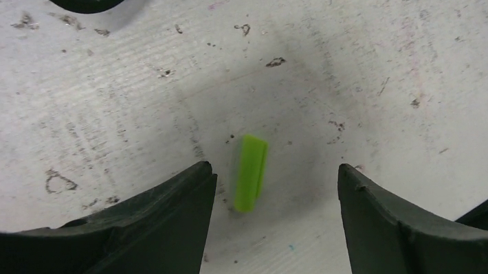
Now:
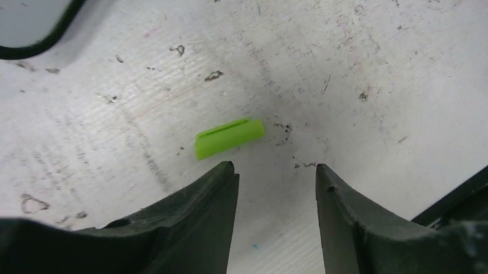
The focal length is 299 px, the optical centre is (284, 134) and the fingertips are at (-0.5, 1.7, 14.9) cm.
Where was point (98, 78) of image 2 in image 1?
[152, 48]
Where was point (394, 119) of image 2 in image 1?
[439, 130]
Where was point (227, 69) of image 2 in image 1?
[291, 56]
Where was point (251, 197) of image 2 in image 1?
[294, 196]
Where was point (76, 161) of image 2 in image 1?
[115, 138]
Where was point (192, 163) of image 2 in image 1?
[239, 154]
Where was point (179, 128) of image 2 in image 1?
[231, 114]
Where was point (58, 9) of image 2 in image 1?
out of view
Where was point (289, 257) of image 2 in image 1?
[323, 259]
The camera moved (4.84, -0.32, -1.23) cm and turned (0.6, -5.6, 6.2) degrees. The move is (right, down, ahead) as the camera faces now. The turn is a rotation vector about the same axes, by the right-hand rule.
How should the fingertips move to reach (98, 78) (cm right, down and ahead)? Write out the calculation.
In image 1: (152, 48)
Lens distortion: small
Corrected for the turn = (152, 48) rotated by (-0.6, 5.6, -6.2) degrees = (178, 67)
Shift in x = 178 - 98 = 80 px
Pixels from centre = 178 - 284 = -106 px
Depth = (focal length · move right - pixels from centre · move ahead) / shift = (299 · 4.84 - (-106) · (-1.23)) / 80 = (1447.16 - 130.38) / 80 = 1316.78 / 80 = 16.5 cm
Right of the camera ≈ -10.4 cm
Down from the camera ≈ -3.2 cm
From the fingertips = (right, down, depth) - fingertips = (-10.4, -3.2, 16.5) - (-0.5, 1.7, 14.9) = (-9.9, -4.9, 1.6) cm
If I closed now, would that point be between the fingertips? no
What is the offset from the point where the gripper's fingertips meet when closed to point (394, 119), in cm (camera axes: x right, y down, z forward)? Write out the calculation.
In image 1: (439, 130)
Lens distortion: small
Corrected for the turn = (439, 130) rotated by (-0.6, 5.6, -6.2) degrees = (477, 114)
Shift in x = 477 - 394 = 83 px
Pixels from centre = 477 - 284 = 193 px
Depth = (focal length · move right - pixels from centre · move ahead) / shift = (299 · 4.84 - 193 · (-1.23)) / 83 = (1447.16 - (-237.39)) / 83 = 1684.55 / 83 = 20.3 cm
Right of the camera = (x - centre x) · depth / focal length = (394 - 284) · 20.3 / 299 = 7.5 cm
Down from the camera = (y - centre y) · depth / focal length = (119 - 134) · 20.3 / 299 = -1.0 cm
From the fingertips = (right, down, depth) - fingertips = (7.5, -1.0, 20.3) - (-0.5, 1.7, 14.9) = (8.0, -2.7, 5.4) cm
If I closed now, would that point be between the fingertips? no
